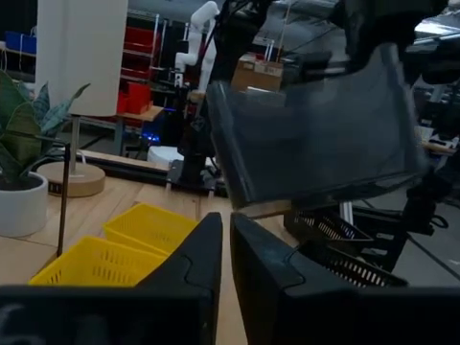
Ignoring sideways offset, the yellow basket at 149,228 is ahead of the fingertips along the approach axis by 36.0 cm.
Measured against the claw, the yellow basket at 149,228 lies left.
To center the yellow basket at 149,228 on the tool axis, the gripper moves 10.0 cm left and 20.5 cm down.
